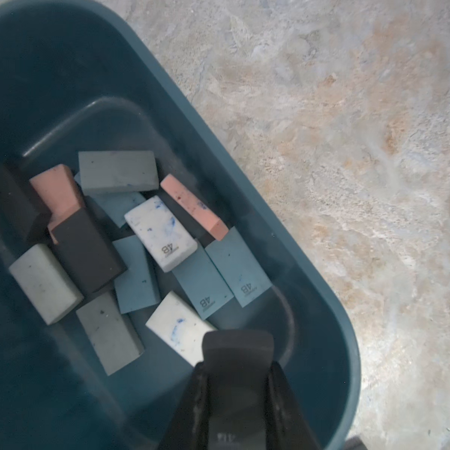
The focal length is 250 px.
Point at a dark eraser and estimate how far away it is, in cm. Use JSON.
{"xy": [24, 210], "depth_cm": 15.5}
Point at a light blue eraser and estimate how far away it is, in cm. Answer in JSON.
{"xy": [237, 264], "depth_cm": 16.3}
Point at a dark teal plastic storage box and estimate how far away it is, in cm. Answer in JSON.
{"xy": [47, 83], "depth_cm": 15.1}
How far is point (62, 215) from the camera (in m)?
0.162
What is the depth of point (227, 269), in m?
0.163
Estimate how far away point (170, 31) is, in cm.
18.7
